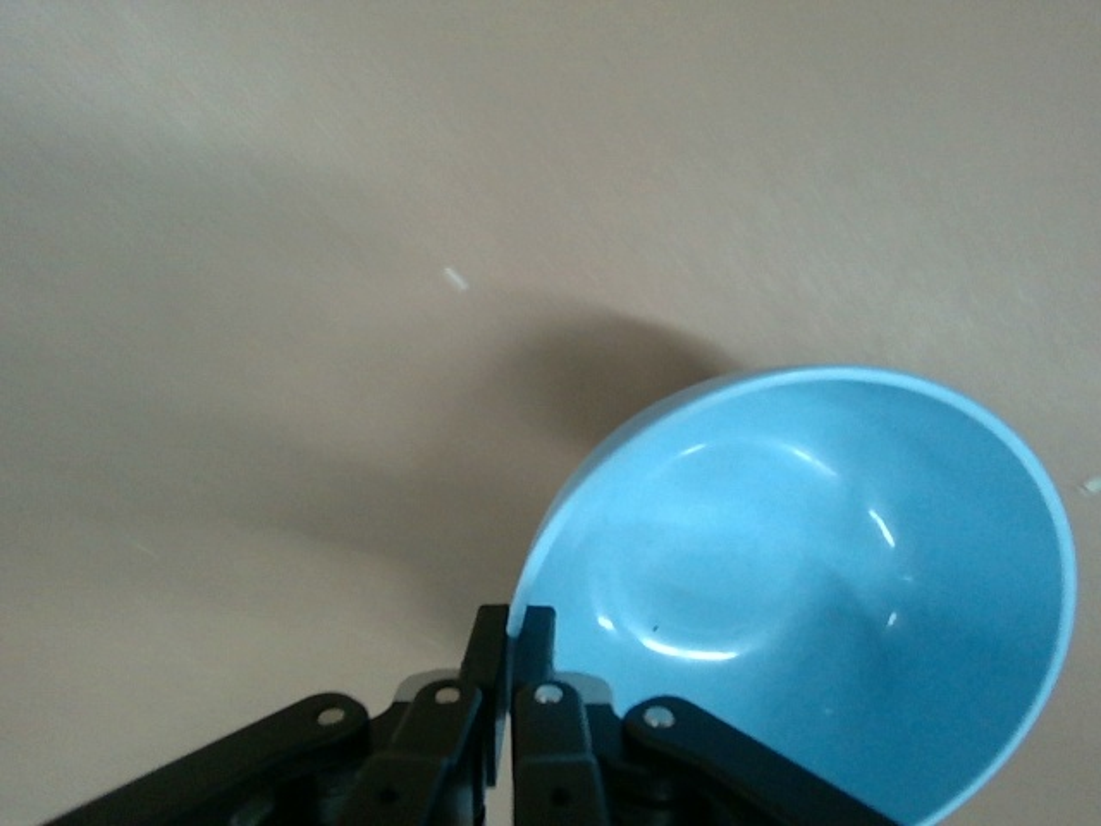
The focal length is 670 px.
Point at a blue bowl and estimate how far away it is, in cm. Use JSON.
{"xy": [823, 554], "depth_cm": 19.4}
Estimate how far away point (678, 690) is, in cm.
19.5
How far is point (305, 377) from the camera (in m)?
0.208
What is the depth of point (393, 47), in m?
0.187
